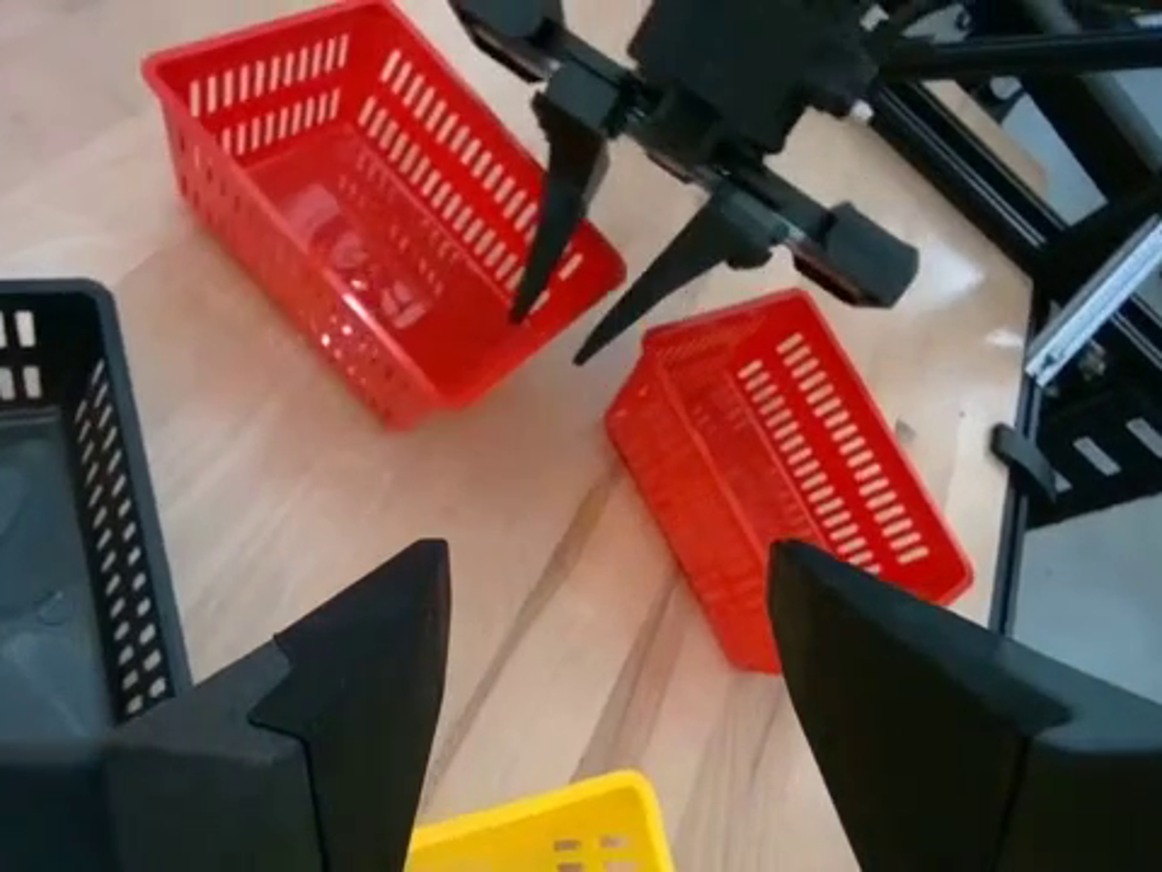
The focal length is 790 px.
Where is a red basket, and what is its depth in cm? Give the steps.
Pixel: (354, 173)
Edges: (259, 281), (470, 95)
Span in pixels = sqrt((470 - 259)^2 + (281 - 95)^2) = 281 px
Real span ≈ 10.9 cm
Distance = focal length * real span / span in pixels = 790 * 10.9 / 281 = 30.6 cm
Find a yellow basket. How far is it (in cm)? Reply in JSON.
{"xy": [587, 827], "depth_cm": 23.1}
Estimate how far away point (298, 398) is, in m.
0.287
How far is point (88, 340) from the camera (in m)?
0.220
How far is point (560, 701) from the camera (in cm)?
28.6
